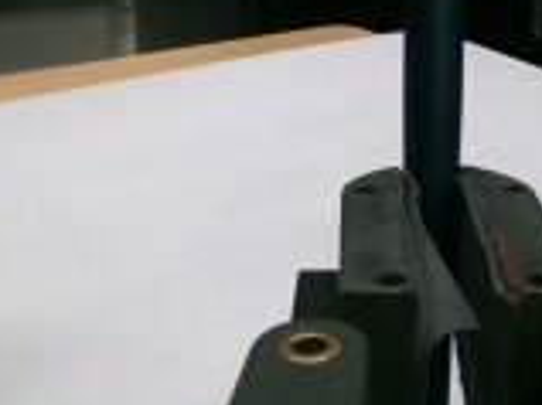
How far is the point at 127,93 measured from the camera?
0.459 m

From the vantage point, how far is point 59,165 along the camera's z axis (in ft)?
1.217

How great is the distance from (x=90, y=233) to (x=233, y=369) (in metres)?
0.102

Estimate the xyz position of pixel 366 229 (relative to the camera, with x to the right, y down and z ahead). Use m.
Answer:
(0.010, 0.003, 0.077)

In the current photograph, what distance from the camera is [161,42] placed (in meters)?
2.281

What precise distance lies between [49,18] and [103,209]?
1.549 meters

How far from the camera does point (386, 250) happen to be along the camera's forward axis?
0.073 metres

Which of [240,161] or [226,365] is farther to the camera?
[240,161]

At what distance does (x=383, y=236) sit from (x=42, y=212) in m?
0.275

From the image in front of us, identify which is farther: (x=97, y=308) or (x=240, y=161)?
(x=240, y=161)

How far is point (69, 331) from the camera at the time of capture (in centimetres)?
25.9

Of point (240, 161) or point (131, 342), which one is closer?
point (131, 342)

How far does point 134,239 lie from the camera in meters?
0.314

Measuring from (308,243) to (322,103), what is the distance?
0.559 ft

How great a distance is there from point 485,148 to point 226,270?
0.650 ft

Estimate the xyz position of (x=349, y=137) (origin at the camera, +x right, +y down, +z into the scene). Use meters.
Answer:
(0.046, -0.037, 0.422)

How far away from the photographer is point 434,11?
0.085 meters

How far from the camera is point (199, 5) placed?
7.663 feet

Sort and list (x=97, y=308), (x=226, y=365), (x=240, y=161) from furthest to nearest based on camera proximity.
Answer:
(x=240, y=161), (x=97, y=308), (x=226, y=365)

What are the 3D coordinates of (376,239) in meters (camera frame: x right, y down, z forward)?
(0.011, 0.004, 0.075)

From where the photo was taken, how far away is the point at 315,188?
0.363 m

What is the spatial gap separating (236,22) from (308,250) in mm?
2231

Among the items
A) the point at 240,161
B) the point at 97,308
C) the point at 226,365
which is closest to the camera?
the point at 226,365
